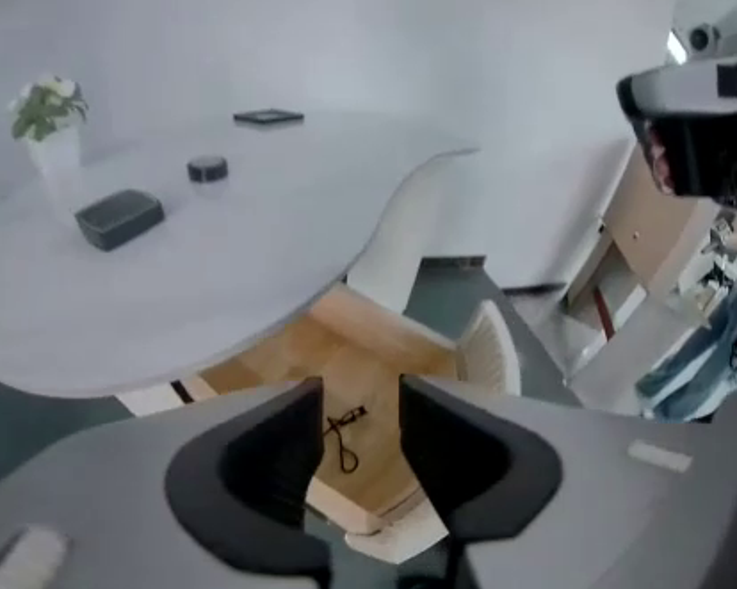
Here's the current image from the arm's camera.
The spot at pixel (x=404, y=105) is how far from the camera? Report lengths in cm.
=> 87.0 cm.
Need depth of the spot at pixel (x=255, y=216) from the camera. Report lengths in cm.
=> 23.5 cm.
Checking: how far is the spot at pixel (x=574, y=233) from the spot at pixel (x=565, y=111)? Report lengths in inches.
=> 36.2 in.
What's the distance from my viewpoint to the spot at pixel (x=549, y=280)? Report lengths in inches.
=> 73.6 in.
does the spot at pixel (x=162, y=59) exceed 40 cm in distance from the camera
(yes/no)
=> Yes.
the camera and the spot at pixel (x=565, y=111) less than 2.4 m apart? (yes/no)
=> Yes.
